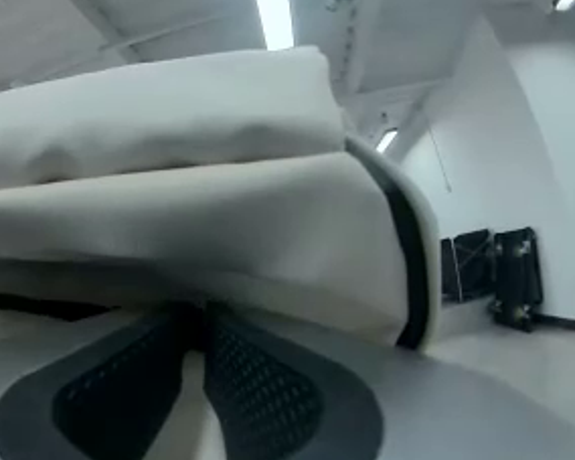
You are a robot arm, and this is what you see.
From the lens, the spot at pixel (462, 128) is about 3287 millimetres away.
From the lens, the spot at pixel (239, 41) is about 2273 millimetres away.
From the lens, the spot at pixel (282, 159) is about 88 millimetres away.
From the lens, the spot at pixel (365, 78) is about 3240 millimetres away.
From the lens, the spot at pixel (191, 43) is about 2144 millimetres away.
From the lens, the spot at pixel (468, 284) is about 3378 millimetres away.
